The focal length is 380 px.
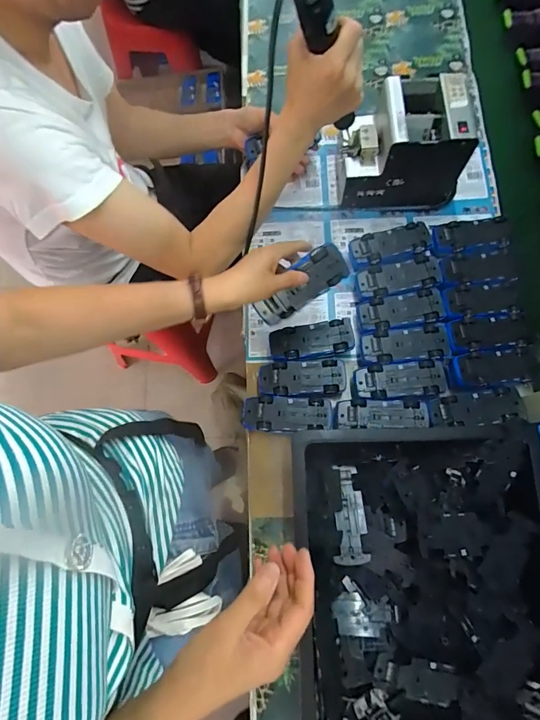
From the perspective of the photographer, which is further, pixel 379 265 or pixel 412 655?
pixel 379 265

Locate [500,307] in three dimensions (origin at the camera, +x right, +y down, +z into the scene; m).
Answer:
(0.361, -0.082, 0.595)

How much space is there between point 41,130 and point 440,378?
59.6cm

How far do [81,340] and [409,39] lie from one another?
3.136 feet

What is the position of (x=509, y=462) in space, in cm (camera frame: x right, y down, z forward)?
(30.9, 13.2, 49.1)

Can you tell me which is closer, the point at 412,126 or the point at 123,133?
the point at 412,126

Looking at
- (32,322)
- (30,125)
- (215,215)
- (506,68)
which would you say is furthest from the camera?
(506,68)

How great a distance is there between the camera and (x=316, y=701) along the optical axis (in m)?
0.466

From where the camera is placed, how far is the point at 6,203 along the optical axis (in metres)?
0.470

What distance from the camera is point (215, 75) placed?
125.5cm

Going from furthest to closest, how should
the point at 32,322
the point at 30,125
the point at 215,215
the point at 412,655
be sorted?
the point at 215,215, the point at 412,655, the point at 30,125, the point at 32,322

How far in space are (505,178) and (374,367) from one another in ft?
1.515

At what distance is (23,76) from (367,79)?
2.157ft

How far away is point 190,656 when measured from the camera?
275mm

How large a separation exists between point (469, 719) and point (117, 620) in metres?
0.456

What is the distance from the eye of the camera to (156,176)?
35.36 inches

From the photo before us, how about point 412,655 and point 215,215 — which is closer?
point 412,655

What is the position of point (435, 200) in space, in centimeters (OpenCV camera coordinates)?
(29.5, -28.5, 67.9)

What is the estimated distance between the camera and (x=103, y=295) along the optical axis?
0.390 meters

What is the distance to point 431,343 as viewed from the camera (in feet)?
1.904

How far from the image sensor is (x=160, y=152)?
0.754 m

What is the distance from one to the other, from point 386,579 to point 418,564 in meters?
0.048

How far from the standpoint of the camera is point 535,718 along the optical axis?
438 mm
